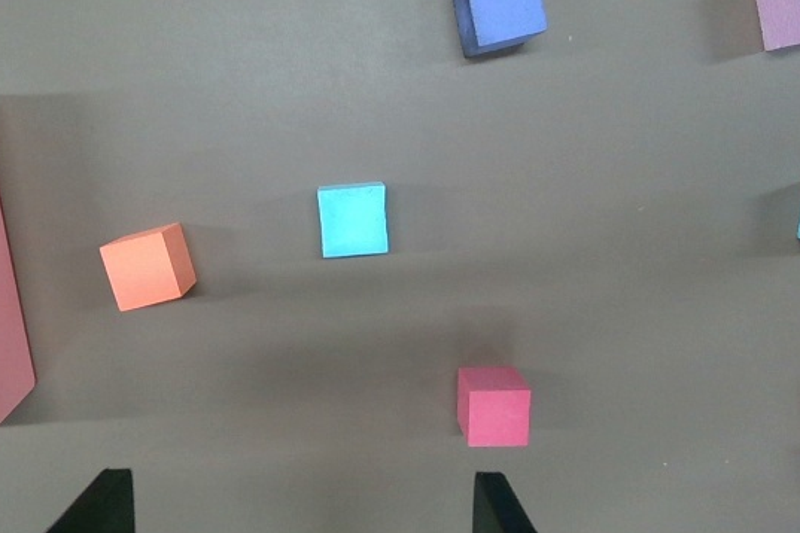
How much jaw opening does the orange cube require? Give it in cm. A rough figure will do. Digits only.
8

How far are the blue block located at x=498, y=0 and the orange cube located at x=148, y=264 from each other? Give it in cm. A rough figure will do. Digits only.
37

